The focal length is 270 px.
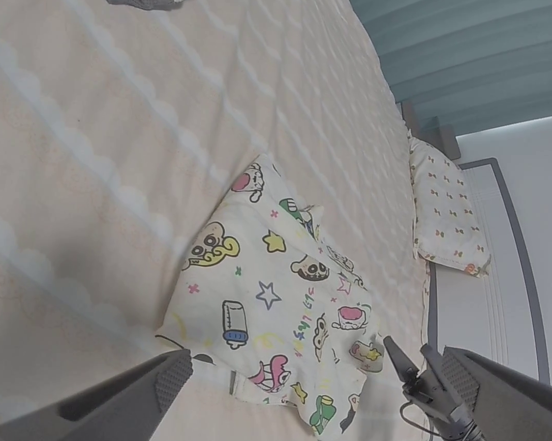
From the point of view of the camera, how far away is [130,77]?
0.194 m

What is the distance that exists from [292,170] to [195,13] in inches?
8.88

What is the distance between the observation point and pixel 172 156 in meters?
0.218

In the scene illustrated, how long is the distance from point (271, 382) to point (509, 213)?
1.371 m

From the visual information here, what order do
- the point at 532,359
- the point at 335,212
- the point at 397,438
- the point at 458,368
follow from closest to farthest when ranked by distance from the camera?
the point at 458,368
the point at 335,212
the point at 397,438
the point at 532,359

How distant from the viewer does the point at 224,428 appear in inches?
7.67

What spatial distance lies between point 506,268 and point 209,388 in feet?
4.012

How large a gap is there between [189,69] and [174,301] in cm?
21.3

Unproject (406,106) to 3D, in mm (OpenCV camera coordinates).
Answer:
(800, -727, 1471)

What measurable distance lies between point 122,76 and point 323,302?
11.18 inches

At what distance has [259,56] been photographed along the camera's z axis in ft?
1.091

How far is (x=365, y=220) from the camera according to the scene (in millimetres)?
530

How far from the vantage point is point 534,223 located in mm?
878

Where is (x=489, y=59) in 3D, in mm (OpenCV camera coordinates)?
(1137, -903, 1043)

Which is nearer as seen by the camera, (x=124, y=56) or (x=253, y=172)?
(x=124, y=56)

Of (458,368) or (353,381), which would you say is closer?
(458,368)

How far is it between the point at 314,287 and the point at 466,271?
1.024 m

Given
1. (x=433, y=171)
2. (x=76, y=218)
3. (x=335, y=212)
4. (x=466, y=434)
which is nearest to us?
(x=76, y=218)

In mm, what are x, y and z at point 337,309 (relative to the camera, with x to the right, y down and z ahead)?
(70, 103, 295)

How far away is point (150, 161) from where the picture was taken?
7.91 inches

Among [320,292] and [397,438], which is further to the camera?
[397,438]

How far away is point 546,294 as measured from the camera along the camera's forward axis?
27.73 inches

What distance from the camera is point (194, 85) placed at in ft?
0.798
